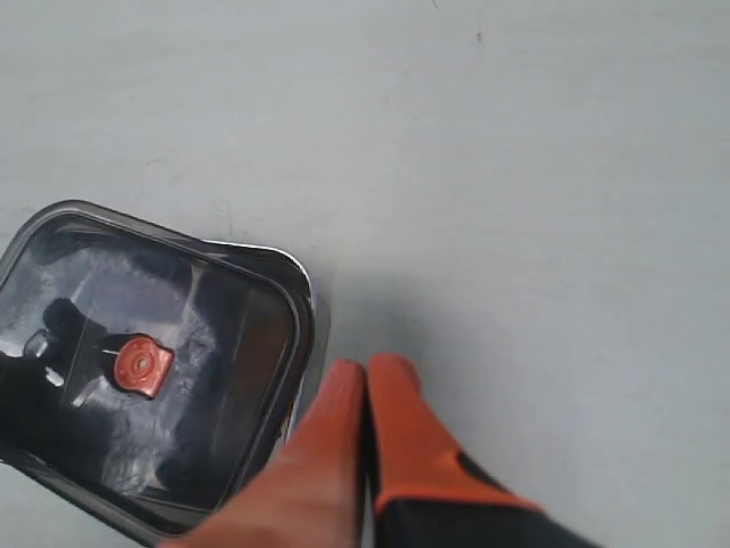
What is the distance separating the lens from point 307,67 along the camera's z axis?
0.46 metres

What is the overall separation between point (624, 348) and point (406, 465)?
0.958ft

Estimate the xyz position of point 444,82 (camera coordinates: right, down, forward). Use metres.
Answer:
(0.060, -0.125, 0.418)

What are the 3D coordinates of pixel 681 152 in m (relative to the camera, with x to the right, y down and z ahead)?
(0.199, -0.062, 0.356)

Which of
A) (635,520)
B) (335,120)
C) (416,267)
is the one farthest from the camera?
(335,120)

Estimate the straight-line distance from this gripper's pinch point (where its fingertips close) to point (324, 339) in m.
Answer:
0.26

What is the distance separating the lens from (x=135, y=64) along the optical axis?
1.671ft

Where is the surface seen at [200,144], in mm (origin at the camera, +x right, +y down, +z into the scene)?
(-133, -87, 459)

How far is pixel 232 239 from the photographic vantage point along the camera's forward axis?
0.42m

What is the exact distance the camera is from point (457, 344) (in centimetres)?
35.3

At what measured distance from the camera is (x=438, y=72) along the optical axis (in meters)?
0.42

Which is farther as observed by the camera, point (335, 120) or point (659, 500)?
point (335, 120)

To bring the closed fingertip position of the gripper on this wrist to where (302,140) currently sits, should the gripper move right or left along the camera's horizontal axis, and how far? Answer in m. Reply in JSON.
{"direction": "left", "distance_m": 0.048}

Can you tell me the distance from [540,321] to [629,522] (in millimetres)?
115

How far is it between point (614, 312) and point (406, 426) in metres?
0.29

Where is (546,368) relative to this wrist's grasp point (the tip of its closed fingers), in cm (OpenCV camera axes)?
(10.7, 3.6, 21.6)

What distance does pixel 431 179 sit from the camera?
0.40 metres

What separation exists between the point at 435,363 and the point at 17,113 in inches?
17.79

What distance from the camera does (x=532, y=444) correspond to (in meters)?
0.32

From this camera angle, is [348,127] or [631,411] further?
[348,127]

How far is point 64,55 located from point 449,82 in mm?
372

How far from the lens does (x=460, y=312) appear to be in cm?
35.9

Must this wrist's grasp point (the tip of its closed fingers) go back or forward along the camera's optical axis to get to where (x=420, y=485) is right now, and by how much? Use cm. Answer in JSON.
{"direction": "back", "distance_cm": 4.9}

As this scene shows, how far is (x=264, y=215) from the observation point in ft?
1.38

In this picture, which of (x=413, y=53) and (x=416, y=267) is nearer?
(x=416, y=267)

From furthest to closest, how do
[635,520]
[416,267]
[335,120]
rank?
[335,120]
[416,267]
[635,520]
